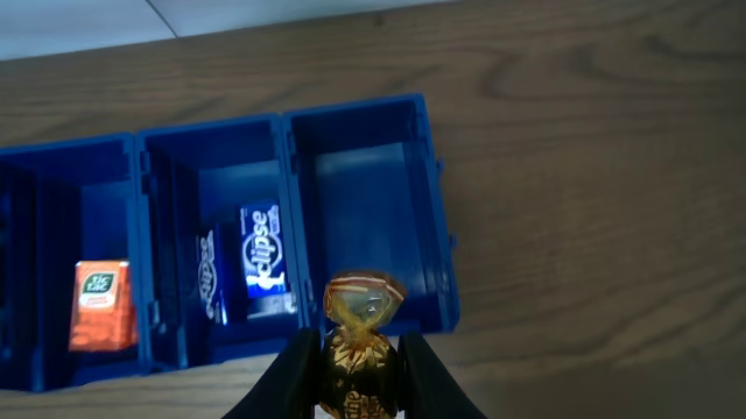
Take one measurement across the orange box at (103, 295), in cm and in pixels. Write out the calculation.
Actual size ≈ 6.5 cm
Edge pixels: (103, 261), (103, 350)
Size in pixels = 350 - 261 = 89 px
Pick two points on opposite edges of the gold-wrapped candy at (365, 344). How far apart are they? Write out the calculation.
Actual size ≈ 1.5 cm
Edge pixels: (325, 343), (392, 346)
Size in pixels = √((392 - 325)² + (346 - 343)²) = 67 px
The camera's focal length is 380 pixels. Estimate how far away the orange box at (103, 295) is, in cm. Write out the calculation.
Depth = focal length × actual size / size in pixels = 380 × 6.5 / 89 = 27.8 cm
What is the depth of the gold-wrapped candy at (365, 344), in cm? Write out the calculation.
Depth = focal length × actual size / size in pixels = 380 × 1.5 / 67 = 8.5 cm
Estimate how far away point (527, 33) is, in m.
0.37
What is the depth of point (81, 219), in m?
0.32
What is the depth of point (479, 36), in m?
0.37
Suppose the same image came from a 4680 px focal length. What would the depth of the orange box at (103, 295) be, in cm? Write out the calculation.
Depth = focal length × actual size / size in pixels = 4680 × 6.5 / 89 = 341.8 cm
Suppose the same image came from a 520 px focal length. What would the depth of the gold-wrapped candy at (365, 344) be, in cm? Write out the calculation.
Depth = focal length × actual size / size in pixels = 520 × 1.5 / 67 = 11.6 cm
